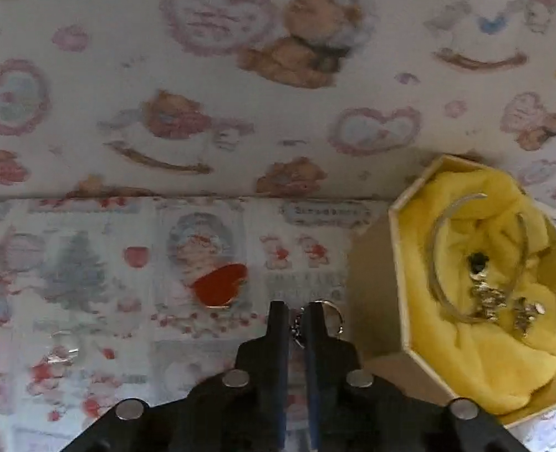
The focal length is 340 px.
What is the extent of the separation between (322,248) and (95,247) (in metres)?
0.11

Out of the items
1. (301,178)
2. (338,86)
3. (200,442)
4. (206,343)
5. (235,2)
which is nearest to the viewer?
(200,442)

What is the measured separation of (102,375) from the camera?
0.397 feet

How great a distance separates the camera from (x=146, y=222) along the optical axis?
0.509 ft

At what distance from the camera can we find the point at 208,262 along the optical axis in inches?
6.02

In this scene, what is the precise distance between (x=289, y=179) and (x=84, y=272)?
0.348ft

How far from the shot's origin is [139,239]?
0.495 feet

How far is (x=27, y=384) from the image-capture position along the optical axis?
11.0 cm

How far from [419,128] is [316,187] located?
0.187ft

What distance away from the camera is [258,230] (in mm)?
164

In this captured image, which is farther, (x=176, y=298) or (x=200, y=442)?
(x=176, y=298)

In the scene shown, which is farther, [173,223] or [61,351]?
[173,223]

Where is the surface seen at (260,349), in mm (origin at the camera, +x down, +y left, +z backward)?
(35, 5, -93)

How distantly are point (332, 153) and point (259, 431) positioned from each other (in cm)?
11.3

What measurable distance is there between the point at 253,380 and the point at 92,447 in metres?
0.04

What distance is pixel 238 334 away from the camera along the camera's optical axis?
0.14m

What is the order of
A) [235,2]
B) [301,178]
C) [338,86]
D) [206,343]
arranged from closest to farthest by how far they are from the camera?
[235,2], [338,86], [206,343], [301,178]

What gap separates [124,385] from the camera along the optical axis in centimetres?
12.1

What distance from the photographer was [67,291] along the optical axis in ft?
0.44

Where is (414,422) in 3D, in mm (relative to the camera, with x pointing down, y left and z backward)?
(44, -30, -63)

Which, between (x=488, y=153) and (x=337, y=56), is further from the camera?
(x=488, y=153)

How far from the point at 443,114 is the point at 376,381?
0.348ft

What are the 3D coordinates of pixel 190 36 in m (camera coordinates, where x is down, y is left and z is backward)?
(-0.058, 0.027, -0.091)
